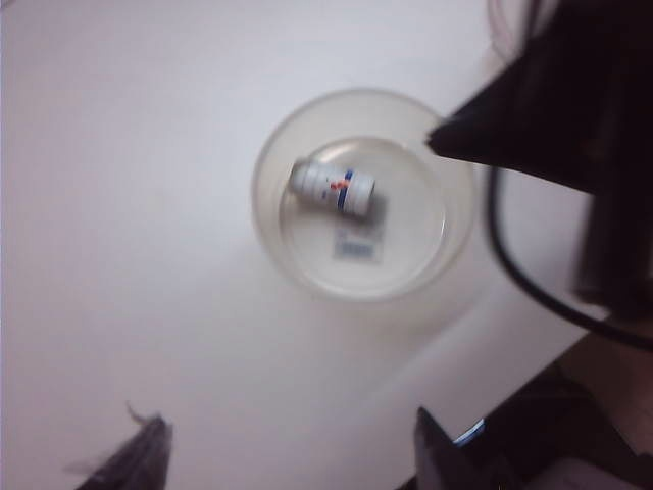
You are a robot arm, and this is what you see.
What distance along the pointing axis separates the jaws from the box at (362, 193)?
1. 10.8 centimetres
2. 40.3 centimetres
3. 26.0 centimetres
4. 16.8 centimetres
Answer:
3
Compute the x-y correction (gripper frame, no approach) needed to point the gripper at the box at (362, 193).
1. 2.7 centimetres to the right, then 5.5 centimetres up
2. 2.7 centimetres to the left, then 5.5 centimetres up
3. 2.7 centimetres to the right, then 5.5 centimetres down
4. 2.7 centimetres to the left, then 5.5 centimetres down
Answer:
3
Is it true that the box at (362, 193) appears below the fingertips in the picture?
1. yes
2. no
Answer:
2
